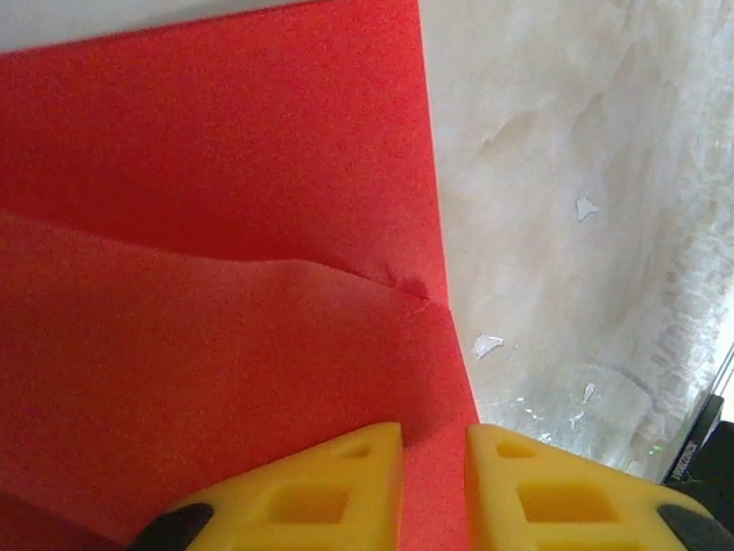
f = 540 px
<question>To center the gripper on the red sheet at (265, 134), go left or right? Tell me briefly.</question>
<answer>The red sheet at (265, 134) lies to the gripper's left.</answer>
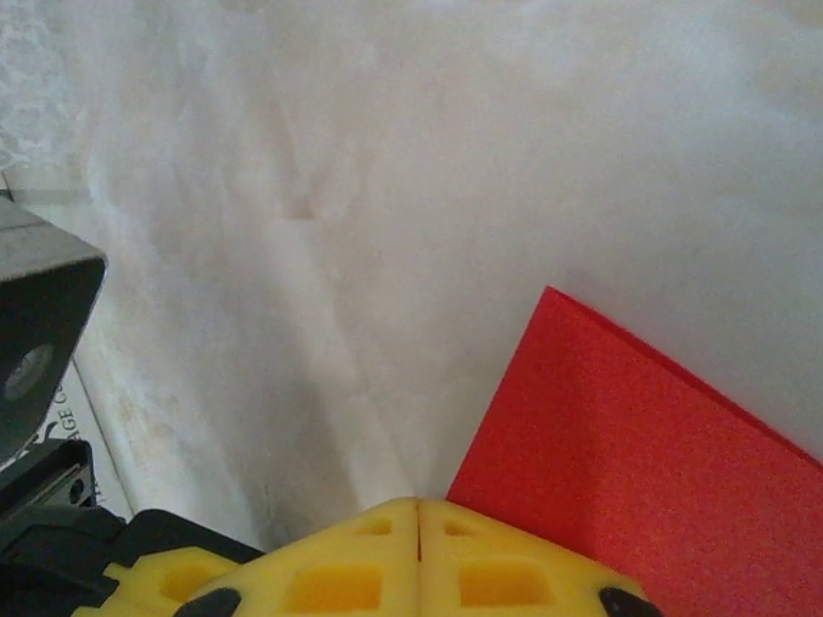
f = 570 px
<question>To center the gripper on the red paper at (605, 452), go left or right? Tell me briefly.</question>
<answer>The red paper at (605, 452) lies to the gripper's right.</answer>
